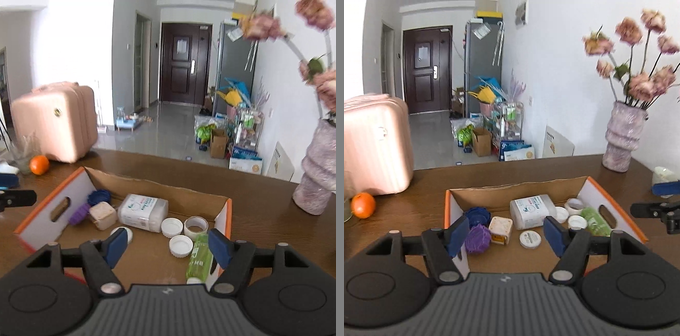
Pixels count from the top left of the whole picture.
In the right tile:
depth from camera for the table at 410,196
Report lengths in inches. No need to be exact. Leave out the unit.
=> 17
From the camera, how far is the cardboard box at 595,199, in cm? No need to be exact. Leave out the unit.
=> 40
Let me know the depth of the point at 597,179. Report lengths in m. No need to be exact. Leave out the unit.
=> 0.56
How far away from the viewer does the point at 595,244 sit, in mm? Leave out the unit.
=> 87
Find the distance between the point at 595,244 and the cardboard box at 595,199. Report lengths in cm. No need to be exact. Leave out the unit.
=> 35
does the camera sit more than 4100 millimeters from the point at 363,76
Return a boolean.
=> False
